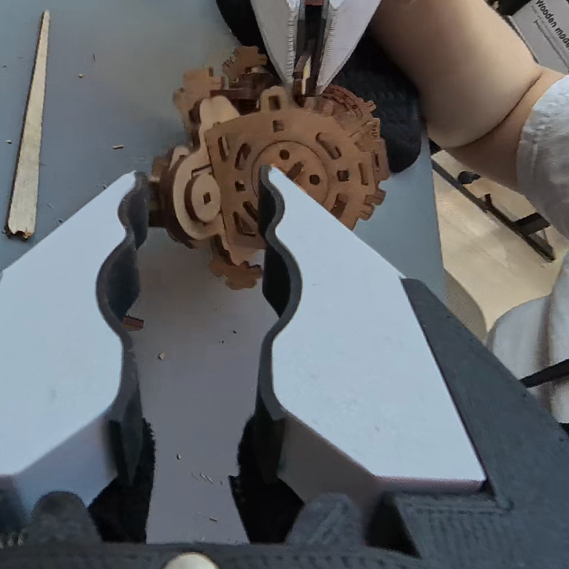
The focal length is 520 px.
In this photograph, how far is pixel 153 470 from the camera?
0.169 meters

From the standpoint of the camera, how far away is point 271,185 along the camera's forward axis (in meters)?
0.122

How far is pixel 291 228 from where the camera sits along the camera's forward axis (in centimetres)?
10.8

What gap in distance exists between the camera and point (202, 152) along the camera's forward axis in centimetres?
15.1

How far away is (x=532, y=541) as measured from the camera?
66 millimetres

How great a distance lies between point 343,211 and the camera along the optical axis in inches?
6.26

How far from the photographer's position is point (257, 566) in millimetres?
56
